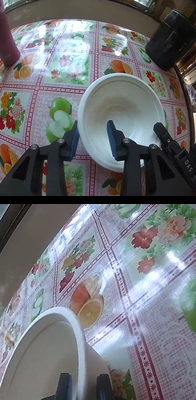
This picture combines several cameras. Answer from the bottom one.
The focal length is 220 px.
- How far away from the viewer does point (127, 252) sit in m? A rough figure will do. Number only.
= 0.24
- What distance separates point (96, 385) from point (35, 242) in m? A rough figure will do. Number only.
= 1.12
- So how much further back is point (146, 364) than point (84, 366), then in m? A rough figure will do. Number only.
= 0.04
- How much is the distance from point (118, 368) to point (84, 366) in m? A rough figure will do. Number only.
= 0.07
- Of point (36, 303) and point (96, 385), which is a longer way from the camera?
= point (36, 303)
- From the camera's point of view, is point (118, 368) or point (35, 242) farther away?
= point (35, 242)
